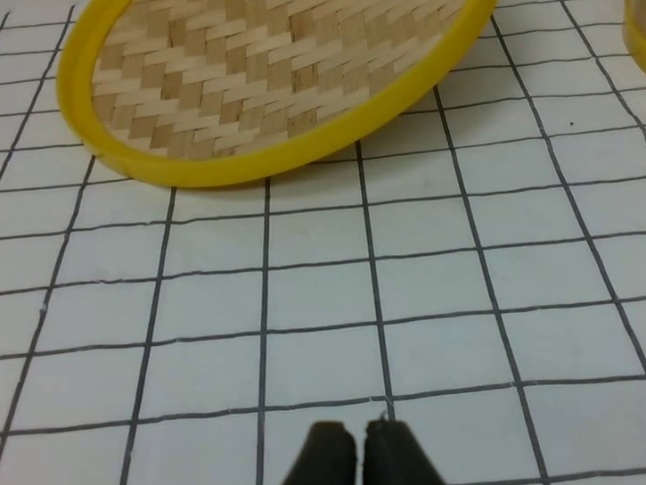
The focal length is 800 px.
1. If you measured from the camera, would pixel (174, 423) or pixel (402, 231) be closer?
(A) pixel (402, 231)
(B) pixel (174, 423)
(B)
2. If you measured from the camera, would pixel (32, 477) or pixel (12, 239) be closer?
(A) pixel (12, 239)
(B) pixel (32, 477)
(B)
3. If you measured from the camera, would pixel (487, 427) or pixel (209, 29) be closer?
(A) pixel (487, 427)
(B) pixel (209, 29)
(A)
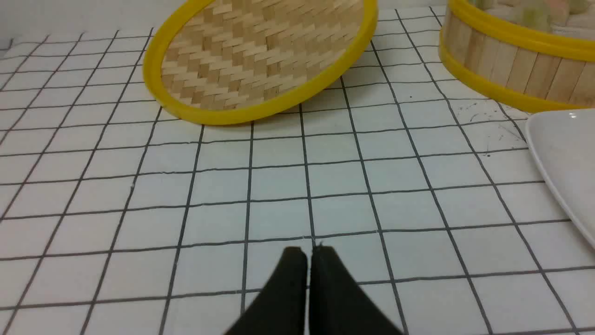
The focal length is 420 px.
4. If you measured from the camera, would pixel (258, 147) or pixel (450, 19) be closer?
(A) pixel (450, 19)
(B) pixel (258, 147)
(B)
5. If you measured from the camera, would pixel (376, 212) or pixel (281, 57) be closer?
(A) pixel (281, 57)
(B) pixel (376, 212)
(B)
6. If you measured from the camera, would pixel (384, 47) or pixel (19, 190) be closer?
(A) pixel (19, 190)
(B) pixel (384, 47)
(A)
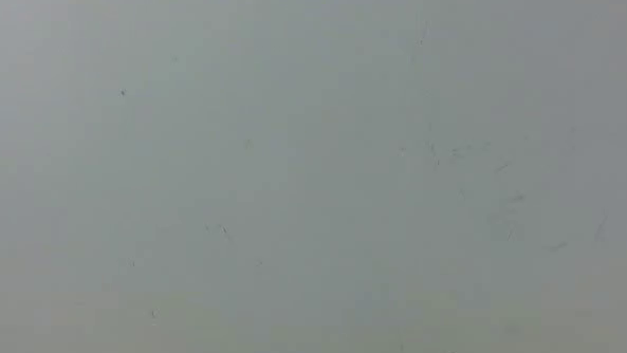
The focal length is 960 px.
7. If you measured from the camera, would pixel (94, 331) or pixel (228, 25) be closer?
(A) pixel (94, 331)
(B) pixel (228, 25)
(B)
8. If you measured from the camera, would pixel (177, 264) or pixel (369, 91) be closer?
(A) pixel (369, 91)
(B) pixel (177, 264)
(A)
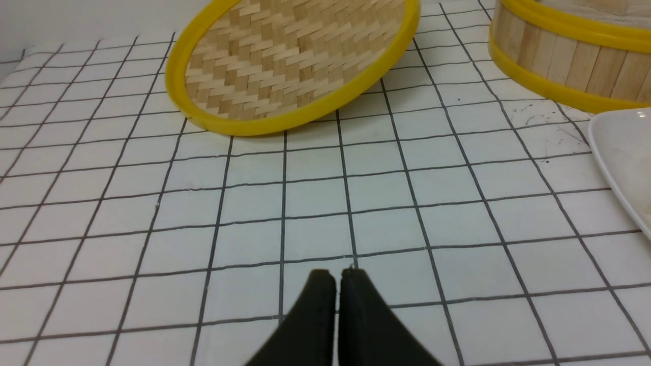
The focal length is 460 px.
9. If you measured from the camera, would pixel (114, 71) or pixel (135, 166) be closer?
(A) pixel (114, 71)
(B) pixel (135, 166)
(B)
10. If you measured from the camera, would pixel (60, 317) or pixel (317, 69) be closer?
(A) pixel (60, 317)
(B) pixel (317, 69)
(A)
